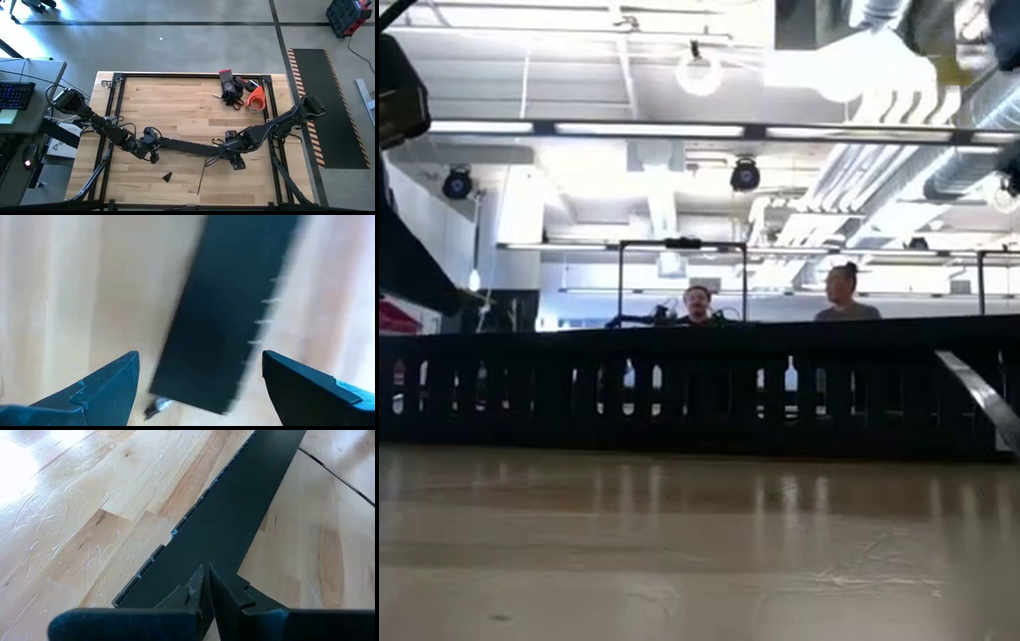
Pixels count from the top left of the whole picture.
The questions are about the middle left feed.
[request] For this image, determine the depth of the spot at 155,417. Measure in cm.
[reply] That's 20.0 cm.
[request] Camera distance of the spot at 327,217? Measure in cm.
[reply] The spot at 327,217 sits about 17.0 cm away.
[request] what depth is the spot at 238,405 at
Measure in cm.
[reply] 19.5 cm or so.
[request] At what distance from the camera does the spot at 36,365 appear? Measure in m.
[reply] Roughly 0.198 m from the viewpoint.
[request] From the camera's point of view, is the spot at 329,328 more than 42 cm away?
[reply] Nope.
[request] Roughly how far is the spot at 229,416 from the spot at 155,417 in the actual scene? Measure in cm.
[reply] Straight line: 6.7 cm.
